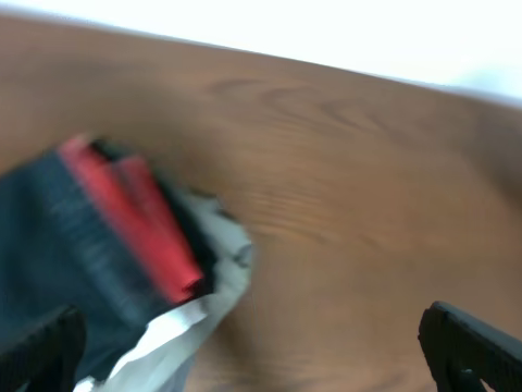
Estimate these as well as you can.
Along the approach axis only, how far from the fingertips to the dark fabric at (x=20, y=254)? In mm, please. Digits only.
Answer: 155
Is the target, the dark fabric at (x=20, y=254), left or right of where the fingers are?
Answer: left
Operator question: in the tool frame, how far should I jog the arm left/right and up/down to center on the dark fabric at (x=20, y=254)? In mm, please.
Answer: left: 182 / down: 89
